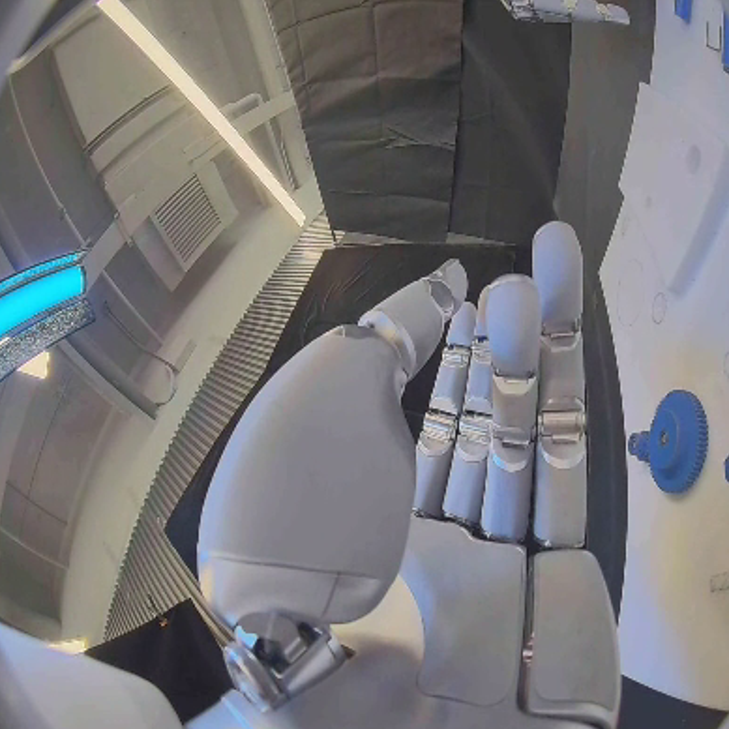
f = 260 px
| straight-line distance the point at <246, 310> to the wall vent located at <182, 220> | 3.2 feet |
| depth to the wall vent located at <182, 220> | 5.9 feet |
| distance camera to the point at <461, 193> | 3.5 feet |
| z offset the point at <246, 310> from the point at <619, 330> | 5.3 feet |
